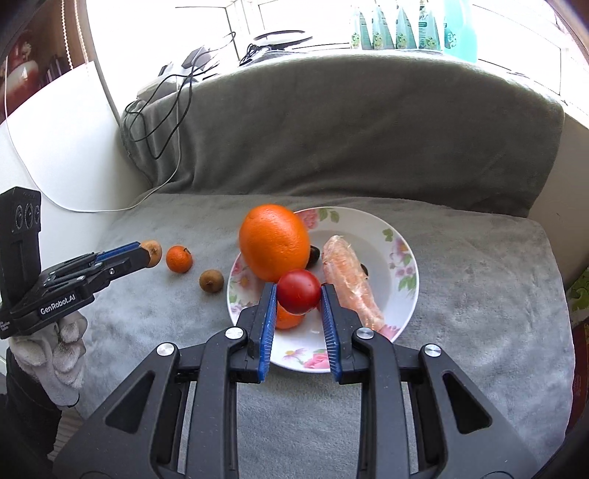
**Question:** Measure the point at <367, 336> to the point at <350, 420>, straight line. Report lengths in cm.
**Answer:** 12.1

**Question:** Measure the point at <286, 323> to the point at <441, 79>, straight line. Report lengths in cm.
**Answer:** 30.4

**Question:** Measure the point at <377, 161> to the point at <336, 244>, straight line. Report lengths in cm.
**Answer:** 15.8

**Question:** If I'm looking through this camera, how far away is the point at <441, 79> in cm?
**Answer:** 17.2

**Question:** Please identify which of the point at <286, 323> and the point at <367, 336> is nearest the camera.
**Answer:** point at <367, 336>

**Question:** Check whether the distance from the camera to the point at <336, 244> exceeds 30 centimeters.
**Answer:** no

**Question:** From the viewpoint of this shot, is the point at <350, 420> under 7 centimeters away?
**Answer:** no

